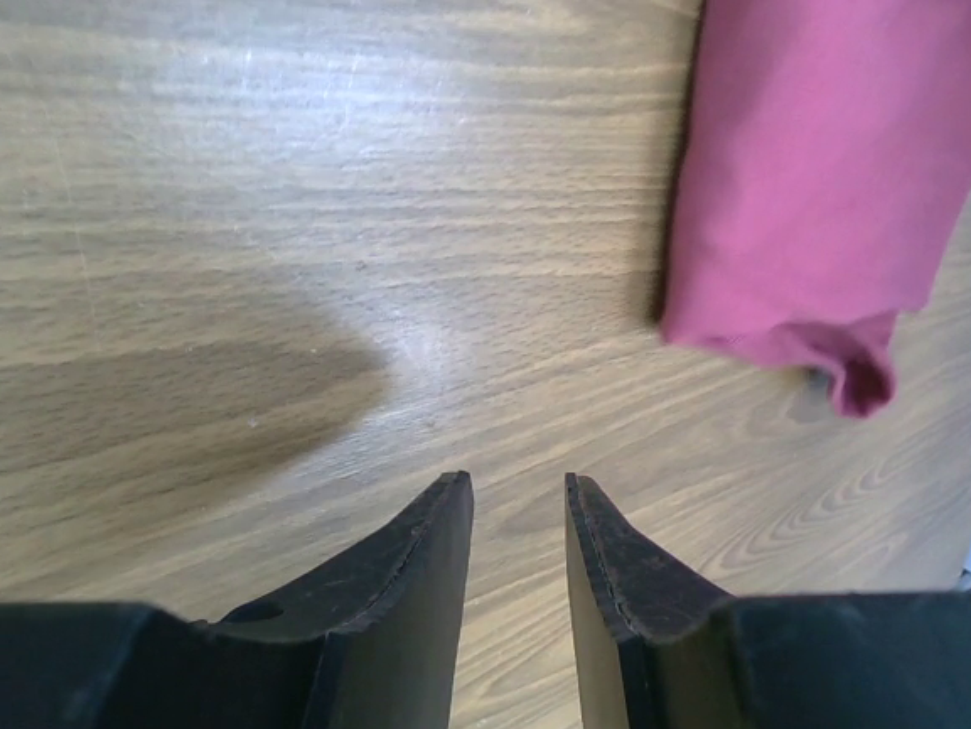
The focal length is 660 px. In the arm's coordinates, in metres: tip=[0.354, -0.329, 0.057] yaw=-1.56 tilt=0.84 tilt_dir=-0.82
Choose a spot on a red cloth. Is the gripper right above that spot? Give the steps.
Red cloth: pixel (847, 117)
Going straight down, the gripper lands at: (427, 434)
Gap right in the image ≈ 0.133 m
Gap up in the image ≈ 0.082 m
Image right, in the arm's axes = (cos(yaw), sin(yaw)) = (cos(-1.56), sin(-1.56)) = (0.011, -1.000)
Image up, in the arm's axes = (-sin(yaw), cos(yaw)) = (1.000, 0.011)
Move = gap right × image right + gap up × image up = 0.133 × (0.011, -1.000) + 0.082 × (1.000, 0.011) = (0.083, -0.132) m
Target = tip + move = (0.354, -0.329) + (0.083, -0.132) = (0.437, -0.461) m
Length of the move = √(0.083² + (-0.132)²) = 0.156 m
Lined up (within 0.02 m)? 0.156 ≥ 0.02, so no
